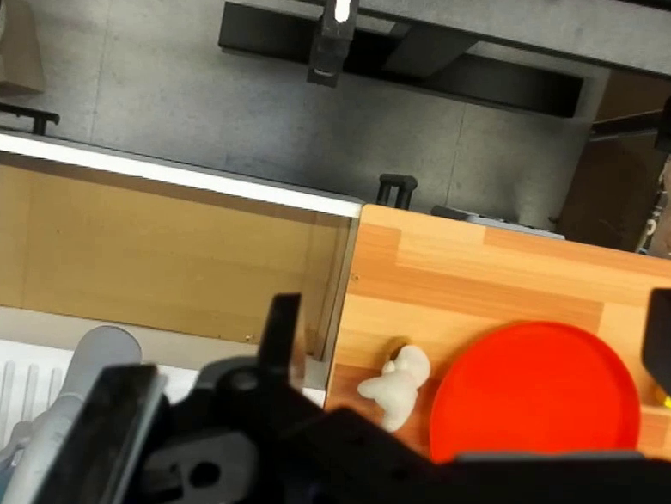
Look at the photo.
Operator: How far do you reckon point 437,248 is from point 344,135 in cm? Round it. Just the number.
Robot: 63
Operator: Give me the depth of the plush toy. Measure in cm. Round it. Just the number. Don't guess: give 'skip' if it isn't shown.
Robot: 51
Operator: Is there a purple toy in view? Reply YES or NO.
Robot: NO
